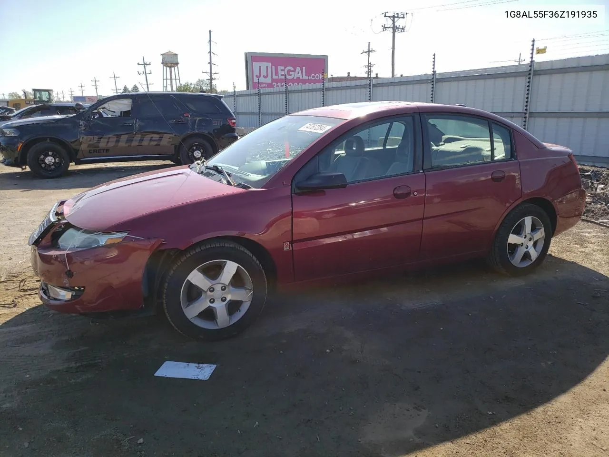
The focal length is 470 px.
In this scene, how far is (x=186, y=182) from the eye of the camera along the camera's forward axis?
3867 millimetres

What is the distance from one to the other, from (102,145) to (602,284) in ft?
34.1

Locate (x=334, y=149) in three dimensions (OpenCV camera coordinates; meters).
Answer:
(0.24, -0.64, 3.74)

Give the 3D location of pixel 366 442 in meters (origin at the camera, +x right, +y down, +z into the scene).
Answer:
(0.32, 1.11, 2.43)

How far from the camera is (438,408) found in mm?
2699

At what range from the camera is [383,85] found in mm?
14352

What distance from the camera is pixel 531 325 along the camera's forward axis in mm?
3680

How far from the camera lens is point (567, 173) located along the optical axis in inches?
184

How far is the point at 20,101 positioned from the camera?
133 feet

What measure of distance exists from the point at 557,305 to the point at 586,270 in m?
1.09

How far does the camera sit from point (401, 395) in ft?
9.21

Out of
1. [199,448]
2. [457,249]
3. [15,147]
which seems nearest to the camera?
[199,448]

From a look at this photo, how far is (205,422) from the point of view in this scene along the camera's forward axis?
2.59 m

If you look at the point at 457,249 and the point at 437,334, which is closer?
the point at 437,334

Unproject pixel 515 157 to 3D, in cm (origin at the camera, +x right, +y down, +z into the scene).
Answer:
(200, -67, 442)

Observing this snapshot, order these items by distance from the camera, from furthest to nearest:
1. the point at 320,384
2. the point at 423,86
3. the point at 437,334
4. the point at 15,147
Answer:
the point at 423,86
the point at 15,147
the point at 437,334
the point at 320,384

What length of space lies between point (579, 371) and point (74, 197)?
417 centimetres

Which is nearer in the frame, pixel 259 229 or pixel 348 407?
pixel 348 407

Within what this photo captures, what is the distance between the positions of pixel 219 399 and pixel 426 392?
49.3 inches

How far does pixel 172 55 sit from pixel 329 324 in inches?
2723

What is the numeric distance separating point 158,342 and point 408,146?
257 cm

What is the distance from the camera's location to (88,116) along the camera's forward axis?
1089cm

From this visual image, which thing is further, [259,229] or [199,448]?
[259,229]
